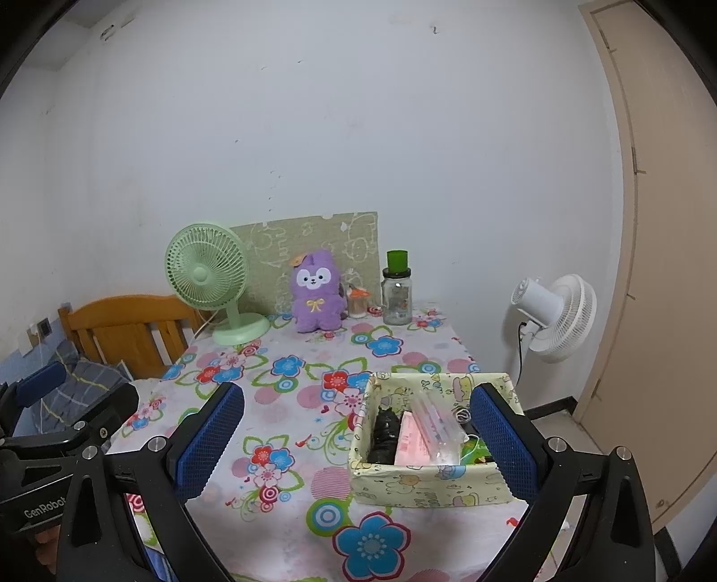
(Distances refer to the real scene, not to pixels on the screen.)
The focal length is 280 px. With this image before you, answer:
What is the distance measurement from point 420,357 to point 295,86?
78.6 cm

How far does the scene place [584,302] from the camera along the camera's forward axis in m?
0.563

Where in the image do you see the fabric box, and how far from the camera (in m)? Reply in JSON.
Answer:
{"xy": [430, 486], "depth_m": 0.230}

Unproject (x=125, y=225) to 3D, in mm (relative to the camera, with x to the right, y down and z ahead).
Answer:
(-814, -288, 686)

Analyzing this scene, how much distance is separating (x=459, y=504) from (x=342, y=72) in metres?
0.958

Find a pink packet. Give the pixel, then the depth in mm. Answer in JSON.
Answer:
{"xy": [412, 441], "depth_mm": 284}

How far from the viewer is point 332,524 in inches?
9.73

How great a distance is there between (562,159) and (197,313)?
1345 mm

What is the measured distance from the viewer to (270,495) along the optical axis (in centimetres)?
28.4

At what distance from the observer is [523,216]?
2.428 ft

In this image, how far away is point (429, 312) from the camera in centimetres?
76.5

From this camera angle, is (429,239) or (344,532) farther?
(429,239)

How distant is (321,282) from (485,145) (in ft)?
2.094

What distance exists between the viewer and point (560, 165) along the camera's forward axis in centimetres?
66.5

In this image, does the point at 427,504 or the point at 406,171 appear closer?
the point at 427,504

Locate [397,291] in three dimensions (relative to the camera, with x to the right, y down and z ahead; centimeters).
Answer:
(10.2, -3.9, 67.5)

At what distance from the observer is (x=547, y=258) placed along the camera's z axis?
31.22 inches

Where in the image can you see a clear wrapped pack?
[437,430]

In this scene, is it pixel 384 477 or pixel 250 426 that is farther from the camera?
pixel 250 426

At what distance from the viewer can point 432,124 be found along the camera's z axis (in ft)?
2.092
